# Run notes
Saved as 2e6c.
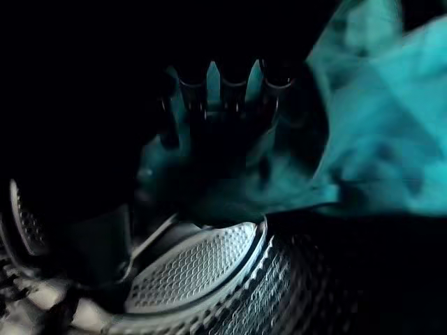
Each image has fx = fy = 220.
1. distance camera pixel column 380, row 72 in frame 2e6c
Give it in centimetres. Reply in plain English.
Around 12.0cm.
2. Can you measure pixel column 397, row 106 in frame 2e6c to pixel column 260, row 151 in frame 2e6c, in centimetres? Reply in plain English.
approx 7.6cm
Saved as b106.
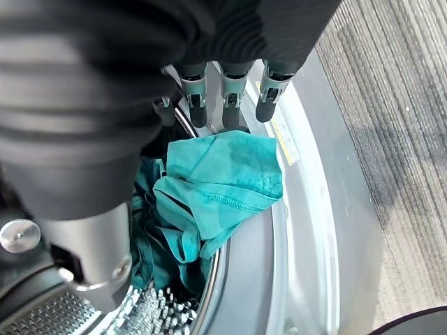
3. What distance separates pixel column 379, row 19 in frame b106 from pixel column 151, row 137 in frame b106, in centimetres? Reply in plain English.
About 44.8cm.
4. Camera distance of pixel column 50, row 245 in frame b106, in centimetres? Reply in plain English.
Depth: 7.3cm.
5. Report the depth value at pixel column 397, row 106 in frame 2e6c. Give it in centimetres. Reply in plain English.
The camera is 11.9cm from pixel column 397, row 106 in frame 2e6c.
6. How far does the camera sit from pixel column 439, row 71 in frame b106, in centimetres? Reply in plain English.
Estimated at 31.4cm.
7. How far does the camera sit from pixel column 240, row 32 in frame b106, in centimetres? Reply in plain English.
Roughly 6.4cm from the viewpoint.
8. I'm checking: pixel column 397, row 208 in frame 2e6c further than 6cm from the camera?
Yes
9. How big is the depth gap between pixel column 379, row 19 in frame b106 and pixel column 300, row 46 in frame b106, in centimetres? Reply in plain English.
25.7cm.
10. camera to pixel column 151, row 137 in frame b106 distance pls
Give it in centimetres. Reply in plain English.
Approximately 6.1cm.
